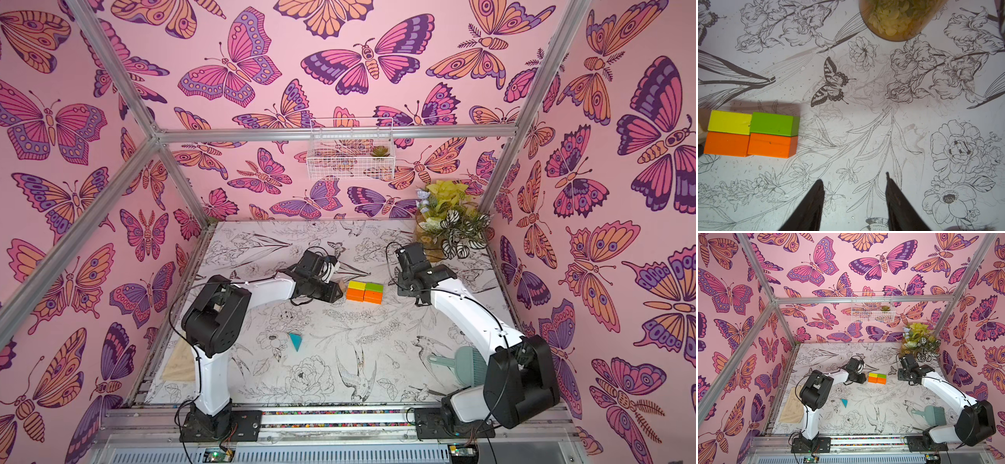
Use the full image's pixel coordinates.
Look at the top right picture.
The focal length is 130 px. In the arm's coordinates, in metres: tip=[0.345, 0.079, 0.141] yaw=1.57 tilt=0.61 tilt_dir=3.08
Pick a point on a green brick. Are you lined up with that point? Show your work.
Green brick: pixel (772, 124)
Where the gripper would land if it went straight down: (852, 156)
Gap right in the picture ≈ -0.121 m
Gap up in the picture ≈ 0.049 m
Picture right, in the arm's axes = (cos(yaw), sin(yaw)) = (cos(1.57), sin(1.57)) = (0.001, 1.000)
Picture up, in the arm's axes = (-sin(yaw), cos(yaw)) = (-1.000, 0.001)
Move = gap right × picture right + gap up × picture up = -0.121 × (0.001, 1.000) + 0.049 × (-1.000, 0.001) = (-0.049, -0.121) m
Goal = tip + move = (0.345, 0.079) + (-0.049, -0.121) = (0.296, -0.042) m
Length of the move = √((-0.049)² + (-0.121)²) = 0.131 m
Lined up (within 0.02 m)? 0.131 ≥ 0.02, so no
